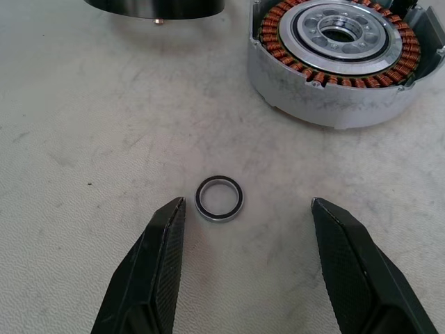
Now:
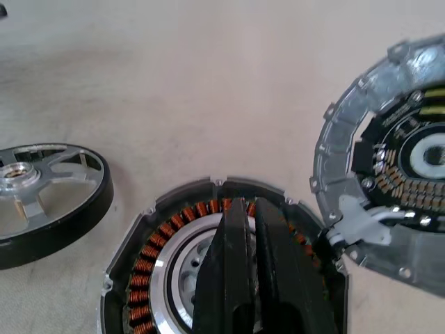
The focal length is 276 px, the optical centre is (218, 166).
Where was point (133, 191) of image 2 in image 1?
[236, 9]
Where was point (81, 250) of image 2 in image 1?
[199, 41]
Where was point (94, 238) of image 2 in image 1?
[209, 35]
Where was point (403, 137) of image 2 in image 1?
out of view
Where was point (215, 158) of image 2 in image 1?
out of view
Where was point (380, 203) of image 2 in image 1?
out of view
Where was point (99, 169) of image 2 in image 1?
out of view
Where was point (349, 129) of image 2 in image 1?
out of view
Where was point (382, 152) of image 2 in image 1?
out of view
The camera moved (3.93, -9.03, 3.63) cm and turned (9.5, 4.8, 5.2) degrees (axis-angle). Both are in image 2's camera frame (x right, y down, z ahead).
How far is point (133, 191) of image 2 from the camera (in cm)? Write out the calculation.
Same point in image 1: (236, 9)
Lens distortion: small
Corrected for the turn = (236, 9) rotated by (-9.5, -4.8, -5.2) degrees = (201, 65)
Parallax in y = 65 - 191 = -126 px
Pixels from centre = 65 - 166 = -101 px
Depth = (focal length × move down - pixels from centre × move ahead) / parallax = (276 × (-9.03) - (-101) × 3.63) / (-126) = (-2492.28 - (-366.63)) / (-126) = -2125.65 / (-126) = 16.9 cm
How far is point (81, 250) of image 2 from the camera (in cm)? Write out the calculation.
Same point in image 1: (199, 41)
Lens distortion: small
Corrected for the turn = (199, 41) rotated by (-9.5, -4.8, -5.2) degrees = (169, 95)
Parallax in y = 95 - 250 = -155 px
Pixels from centre = 95 - 166 = -71 px
Depth = (focal length × move down - pixels from centre × move ahead) / parallax = (276 × (-9.03) - (-71) × 3.63) / (-155) = (-2492.28 - (-257.73)) / (-155) = -2234.55 / (-155) = 14.4 cm
